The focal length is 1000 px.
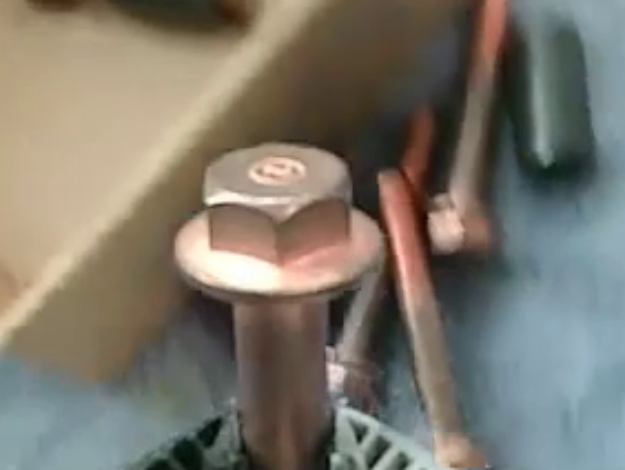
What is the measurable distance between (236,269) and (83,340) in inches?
5.79

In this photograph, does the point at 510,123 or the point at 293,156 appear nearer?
the point at 293,156

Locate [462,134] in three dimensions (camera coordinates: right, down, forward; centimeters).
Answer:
(3.8, -2.6, 25.7)

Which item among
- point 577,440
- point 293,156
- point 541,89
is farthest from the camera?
point 541,89

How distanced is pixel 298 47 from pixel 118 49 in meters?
0.09

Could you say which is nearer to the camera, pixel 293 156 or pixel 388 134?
pixel 293 156

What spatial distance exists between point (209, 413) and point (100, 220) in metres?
0.06

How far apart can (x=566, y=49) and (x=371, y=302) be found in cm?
8.3

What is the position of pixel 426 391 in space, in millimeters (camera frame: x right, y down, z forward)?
(27, 37, 232)

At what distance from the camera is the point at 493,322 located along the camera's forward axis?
24.6cm

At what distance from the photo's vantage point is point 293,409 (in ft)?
0.38

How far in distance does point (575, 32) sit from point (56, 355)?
6.13 inches

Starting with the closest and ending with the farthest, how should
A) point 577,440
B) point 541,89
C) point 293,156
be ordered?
point 293,156 < point 577,440 < point 541,89

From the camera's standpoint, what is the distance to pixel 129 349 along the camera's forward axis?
0.26m

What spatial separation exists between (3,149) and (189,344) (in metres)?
0.09

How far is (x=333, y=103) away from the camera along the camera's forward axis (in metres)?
0.26

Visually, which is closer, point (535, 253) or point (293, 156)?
point (293, 156)

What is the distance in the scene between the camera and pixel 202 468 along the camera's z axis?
120 mm

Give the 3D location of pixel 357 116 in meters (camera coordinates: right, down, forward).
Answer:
(0.012, -0.031, 0.267)

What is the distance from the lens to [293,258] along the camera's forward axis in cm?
10.2

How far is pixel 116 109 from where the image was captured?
29.5cm

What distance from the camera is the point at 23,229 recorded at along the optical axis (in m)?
0.29

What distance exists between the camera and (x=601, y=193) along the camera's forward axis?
25.0cm
